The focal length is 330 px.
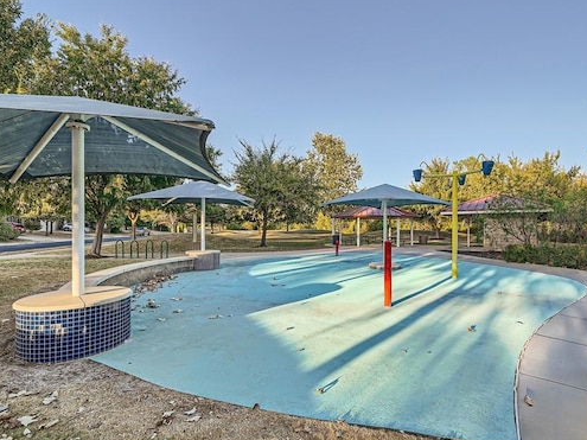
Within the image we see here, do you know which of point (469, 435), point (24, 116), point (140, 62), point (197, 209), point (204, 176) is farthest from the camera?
point (197, 209)

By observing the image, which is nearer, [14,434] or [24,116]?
[14,434]

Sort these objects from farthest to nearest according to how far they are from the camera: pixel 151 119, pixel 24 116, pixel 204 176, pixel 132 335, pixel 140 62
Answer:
pixel 140 62, pixel 204 176, pixel 132 335, pixel 24 116, pixel 151 119

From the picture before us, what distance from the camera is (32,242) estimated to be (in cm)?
2359

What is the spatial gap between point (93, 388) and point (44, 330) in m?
1.02

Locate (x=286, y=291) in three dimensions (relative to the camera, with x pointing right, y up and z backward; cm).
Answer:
(-13, -161, -753)

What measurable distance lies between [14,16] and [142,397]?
39.1 ft

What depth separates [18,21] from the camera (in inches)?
398

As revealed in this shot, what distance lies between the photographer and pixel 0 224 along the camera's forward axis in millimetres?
24268

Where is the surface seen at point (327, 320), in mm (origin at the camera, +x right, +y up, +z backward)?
(553, -1577, -5162)

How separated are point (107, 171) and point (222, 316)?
10.8ft

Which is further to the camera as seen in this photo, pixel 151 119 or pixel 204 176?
pixel 204 176

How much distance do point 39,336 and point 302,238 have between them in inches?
921

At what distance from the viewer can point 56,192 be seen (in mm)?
12401

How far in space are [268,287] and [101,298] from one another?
439 centimetres

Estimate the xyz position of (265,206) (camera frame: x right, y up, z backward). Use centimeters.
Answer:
(-157, 74, -1954)

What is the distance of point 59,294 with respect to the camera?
4151 millimetres

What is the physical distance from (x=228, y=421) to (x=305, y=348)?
171 centimetres

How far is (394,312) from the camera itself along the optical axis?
18.3 ft

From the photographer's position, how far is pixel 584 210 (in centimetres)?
1069

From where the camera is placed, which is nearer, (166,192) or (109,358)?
(109,358)

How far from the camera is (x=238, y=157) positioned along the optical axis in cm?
2058

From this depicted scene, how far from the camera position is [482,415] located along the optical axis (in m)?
2.47
